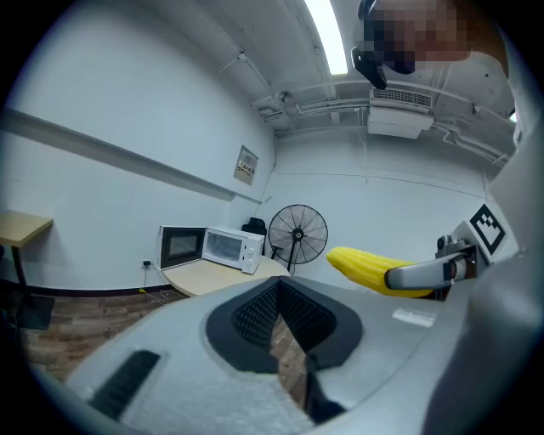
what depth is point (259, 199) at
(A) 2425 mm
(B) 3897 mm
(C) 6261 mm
A
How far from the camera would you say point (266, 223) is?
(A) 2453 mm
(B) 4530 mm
A
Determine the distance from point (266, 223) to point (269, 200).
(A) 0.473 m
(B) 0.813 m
A
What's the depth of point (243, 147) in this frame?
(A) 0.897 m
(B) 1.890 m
B
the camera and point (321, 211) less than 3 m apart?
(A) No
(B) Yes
B
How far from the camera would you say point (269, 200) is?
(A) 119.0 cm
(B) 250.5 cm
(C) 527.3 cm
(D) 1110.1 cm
B
